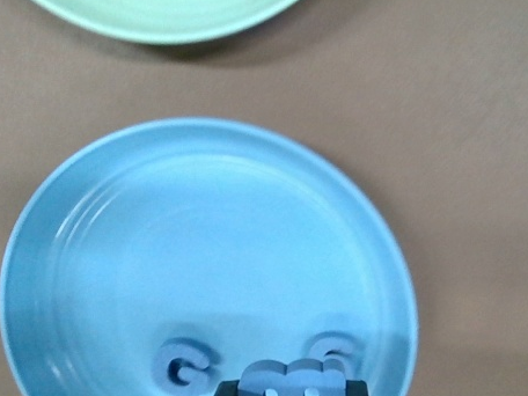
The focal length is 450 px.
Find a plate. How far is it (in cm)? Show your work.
Location: (207, 232)
Endpoints: (0, 310), (400, 254)
Size in the image = √((400 - 0)² + (310 - 254)²) = 404 px
True size ≈ 19.1 cm
Distance = focal length · true size / size in the image = 450 · 19.1 / 404 = 21.3 cm
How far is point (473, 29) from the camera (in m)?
0.201
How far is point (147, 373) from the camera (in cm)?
23.9
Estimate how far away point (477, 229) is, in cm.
21.9
